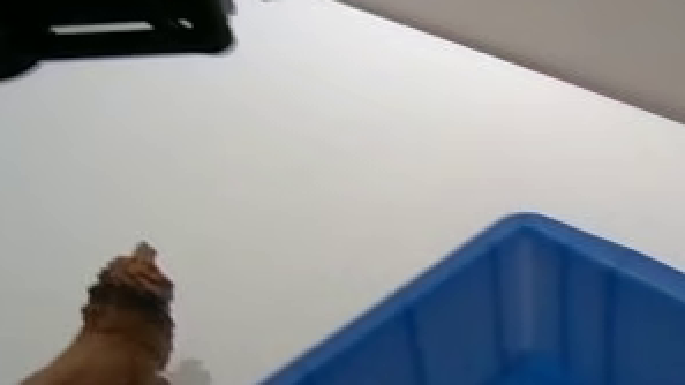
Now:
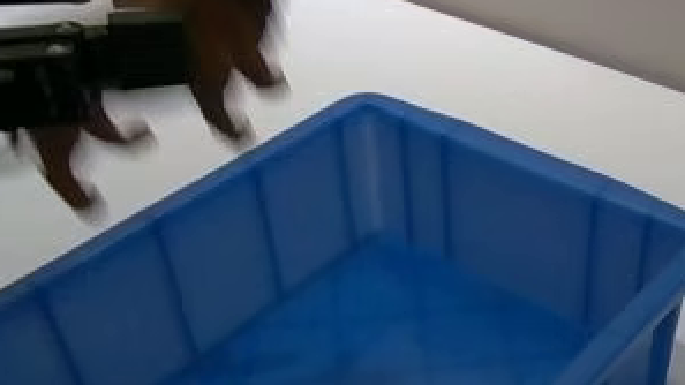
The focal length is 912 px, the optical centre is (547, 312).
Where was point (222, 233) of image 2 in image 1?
[373, 377]
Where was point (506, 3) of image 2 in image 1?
[654, 76]
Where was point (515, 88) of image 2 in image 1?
[666, 174]
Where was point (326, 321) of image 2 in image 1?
out of view
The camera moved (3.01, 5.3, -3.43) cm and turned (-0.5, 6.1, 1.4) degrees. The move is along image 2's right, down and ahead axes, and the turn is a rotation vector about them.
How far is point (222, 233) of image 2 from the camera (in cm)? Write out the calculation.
Match in image 1: (373, 377)
Lens distortion: small
Corrected for the turn = (373, 377) rotated by (0.5, -6.1, -1.4) degrees = (272, 376)
Parallax in y = 376 - 233 = 143 px
Pixels from centre = 376 - 312 = 64 px
Depth = (focal length * move down - pixels from centre * move ahead) / parallax = (912 * 5.3 - 64 * (-3.43)) / 143 = (4833.6 - (-219.52)) / 143 = 5053.12 / 143 = 35.3 cm
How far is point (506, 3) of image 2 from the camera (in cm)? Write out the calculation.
Match in image 1: (654, 76)
Lens distortion: small
Corrected for the turn = (654, 76) rotated by (0.5, -6.1, -1.4) degrees = (551, 68)
Parallax in y = 68 - 3 = 65 px
Pixels from centre = 68 - 312 = -244 px
Depth = (focal length * move down - pixels from centre * move ahead) / parallax = (912 * 5.3 - (-244) * (-3.43)) / 65 = (4833.6 - 836.92) / 65 = 3996.68 / 65 = 61.5 cm
